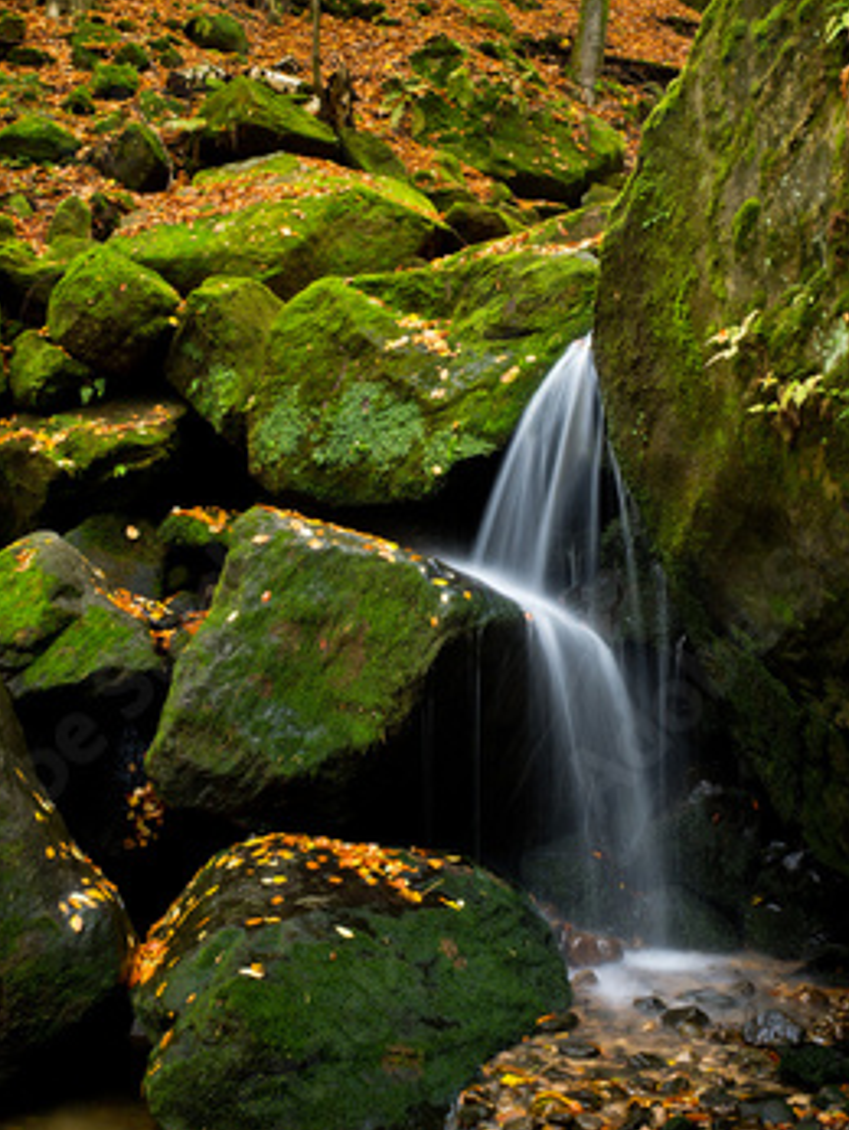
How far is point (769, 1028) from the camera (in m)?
4.754
